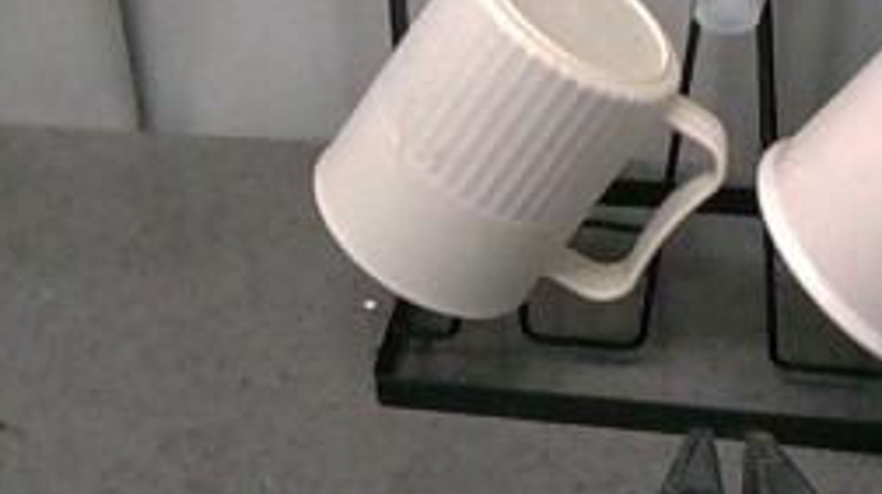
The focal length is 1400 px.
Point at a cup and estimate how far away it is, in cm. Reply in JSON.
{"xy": [533, 75], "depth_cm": 39.0}
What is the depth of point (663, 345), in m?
0.509
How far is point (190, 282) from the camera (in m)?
0.544
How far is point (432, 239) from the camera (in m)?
0.419
